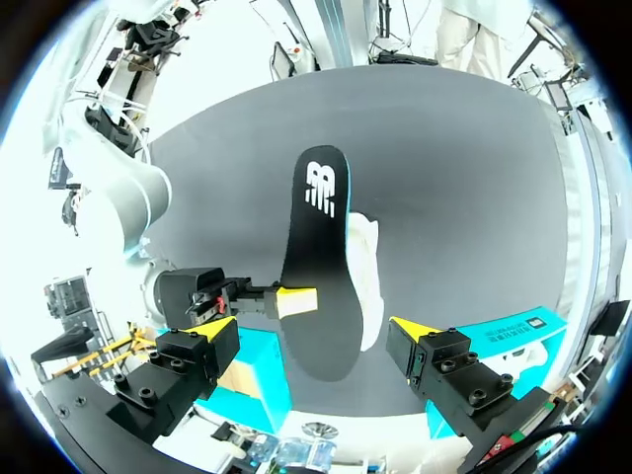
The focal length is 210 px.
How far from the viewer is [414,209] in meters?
0.388

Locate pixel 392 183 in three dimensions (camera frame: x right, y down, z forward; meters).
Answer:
(0.159, -0.120, 0.393)

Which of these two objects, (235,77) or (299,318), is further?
(235,77)

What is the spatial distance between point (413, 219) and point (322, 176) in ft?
0.886

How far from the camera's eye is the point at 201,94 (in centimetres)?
135.6

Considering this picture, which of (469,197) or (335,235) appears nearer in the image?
(335,235)

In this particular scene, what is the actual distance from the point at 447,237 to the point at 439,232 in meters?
0.022

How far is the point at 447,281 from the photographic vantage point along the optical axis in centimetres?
38.3

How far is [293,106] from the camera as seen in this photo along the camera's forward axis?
422 mm

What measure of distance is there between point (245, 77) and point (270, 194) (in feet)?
4.959

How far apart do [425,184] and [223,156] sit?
0.491 metres

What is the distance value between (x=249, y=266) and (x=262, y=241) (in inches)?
2.87

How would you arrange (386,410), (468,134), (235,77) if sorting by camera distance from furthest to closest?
1. (235,77)
2. (386,410)
3. (468,134)

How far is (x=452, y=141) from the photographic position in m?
0.347

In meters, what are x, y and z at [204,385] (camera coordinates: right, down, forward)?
(-0.045, 0.059, 0.062)

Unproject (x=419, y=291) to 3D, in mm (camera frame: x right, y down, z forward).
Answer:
(226, 107, 401)

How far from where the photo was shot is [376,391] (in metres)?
0.449

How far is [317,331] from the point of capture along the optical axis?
0.205 meters

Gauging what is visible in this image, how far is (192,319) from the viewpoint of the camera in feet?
0.477

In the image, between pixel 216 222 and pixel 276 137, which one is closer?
pixel 276 137

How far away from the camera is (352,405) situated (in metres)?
0.471

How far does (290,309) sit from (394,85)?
50.8 centimetres

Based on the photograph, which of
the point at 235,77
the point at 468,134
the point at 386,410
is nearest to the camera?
the point at 468,134
